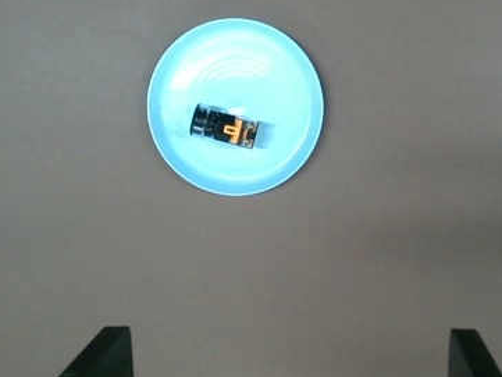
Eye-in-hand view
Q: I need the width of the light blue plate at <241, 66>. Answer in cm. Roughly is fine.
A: Looks like 18 cm.
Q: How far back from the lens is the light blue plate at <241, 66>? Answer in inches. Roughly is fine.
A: Its depth is about 23 in.
